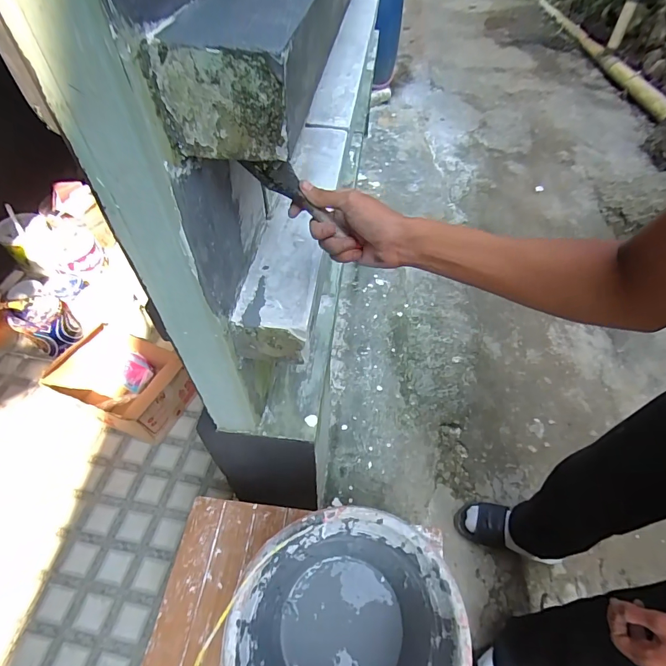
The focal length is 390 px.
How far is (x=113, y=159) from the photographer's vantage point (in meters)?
0.30

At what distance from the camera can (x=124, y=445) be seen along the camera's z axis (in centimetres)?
125.7

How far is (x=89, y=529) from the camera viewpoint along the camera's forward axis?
1105 mm

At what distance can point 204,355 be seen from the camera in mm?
506

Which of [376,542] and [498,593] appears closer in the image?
[376,542]

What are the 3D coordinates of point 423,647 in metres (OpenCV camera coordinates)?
(0.126, 0.433, 0.528)

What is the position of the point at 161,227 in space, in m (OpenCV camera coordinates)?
(-0.152, -0.094, 0.351)

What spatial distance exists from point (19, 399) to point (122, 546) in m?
0.67

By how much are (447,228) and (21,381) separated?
1.58 meters

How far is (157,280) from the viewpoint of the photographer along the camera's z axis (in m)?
0.41

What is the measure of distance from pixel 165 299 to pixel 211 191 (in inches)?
5.22

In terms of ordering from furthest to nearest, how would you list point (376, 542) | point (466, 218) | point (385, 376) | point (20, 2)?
point (466, 218)
point (385, 376)
point (376, 542)
point (20, 2)

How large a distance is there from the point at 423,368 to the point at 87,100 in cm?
129.8

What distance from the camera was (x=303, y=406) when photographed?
70.9cm

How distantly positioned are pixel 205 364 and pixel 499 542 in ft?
3.31

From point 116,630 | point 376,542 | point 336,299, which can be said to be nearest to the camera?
point 376,542

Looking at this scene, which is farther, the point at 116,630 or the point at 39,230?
the point at 39,230

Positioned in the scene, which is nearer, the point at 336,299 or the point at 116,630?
the point at 336,299

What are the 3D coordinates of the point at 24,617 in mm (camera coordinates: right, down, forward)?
(-766, 707, 990)

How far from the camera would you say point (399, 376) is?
4.584 feet

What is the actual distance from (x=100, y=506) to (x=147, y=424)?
0.847 ft

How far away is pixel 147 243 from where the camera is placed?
369mm

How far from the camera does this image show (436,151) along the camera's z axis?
8.366 ft
